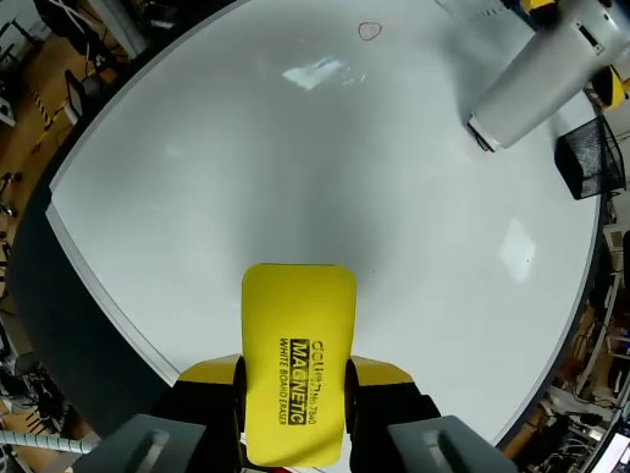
[request] distance from camera to pixel (274, 324)? [m]
[reply] 0.101
[request] Of pixel (267, 77) and pixel (155, 292), which has the smaller depth?
[reply] pixel (155, 292)
[request] Pixel (451, 66) or pixel (225, 153), which one's closer?
[reply] pixel (225, 153)
